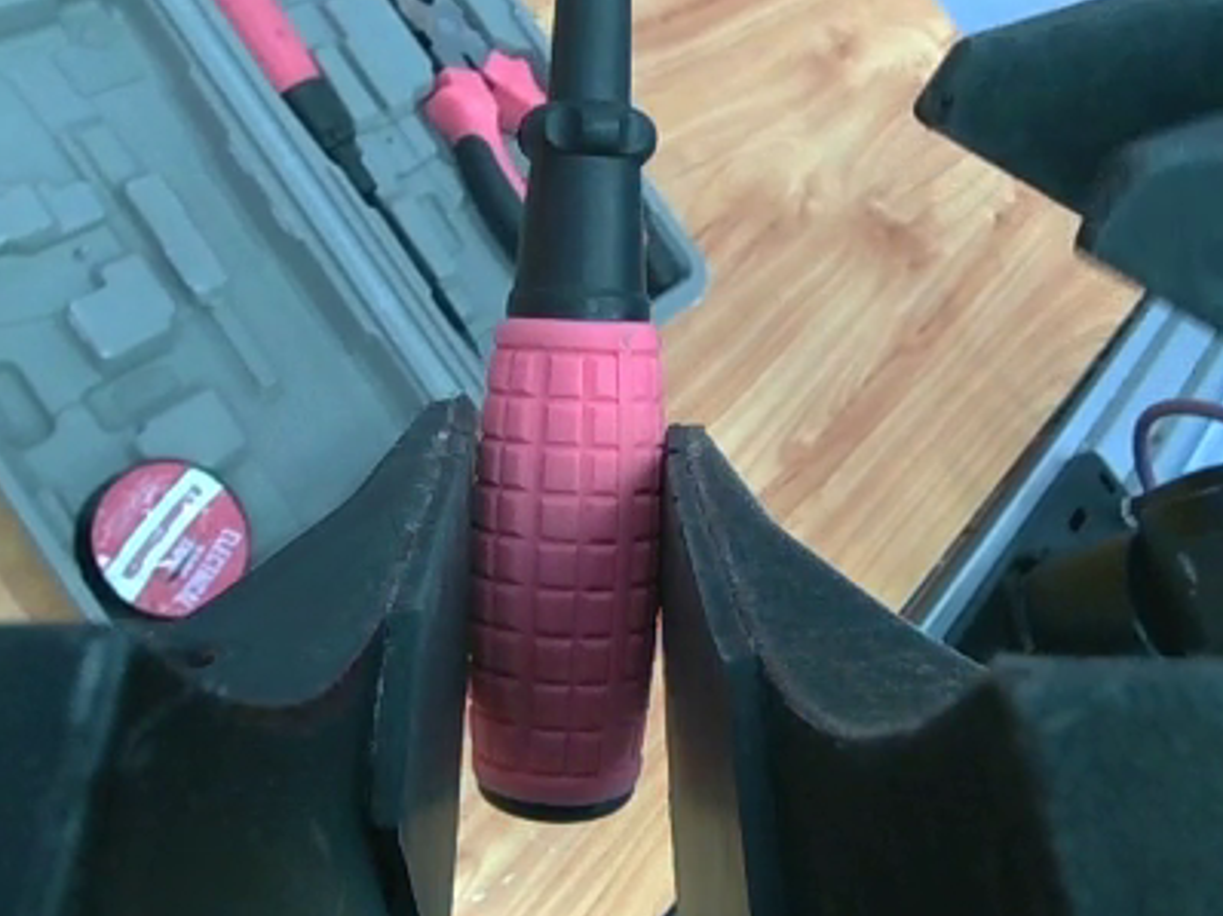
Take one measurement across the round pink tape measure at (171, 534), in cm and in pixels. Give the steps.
True size ≈ 4.1 cm
Opposite edges: (99, 583), (231, 495)
Size in the image = √((231 - 99)² + (583 - 495)²) = 159 px
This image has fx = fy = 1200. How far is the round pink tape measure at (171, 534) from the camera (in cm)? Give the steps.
Depth = focal length × true size / size in the image = 1200 × 4.1 / 159 = 30.9 cm
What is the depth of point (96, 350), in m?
0.328
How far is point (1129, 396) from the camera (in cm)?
60.7
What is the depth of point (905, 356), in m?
0.531
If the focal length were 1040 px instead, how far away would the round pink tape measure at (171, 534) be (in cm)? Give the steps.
Depth = focal length × true size / size in the image = 1040 × 4.1 / 159 = 26.8 cm
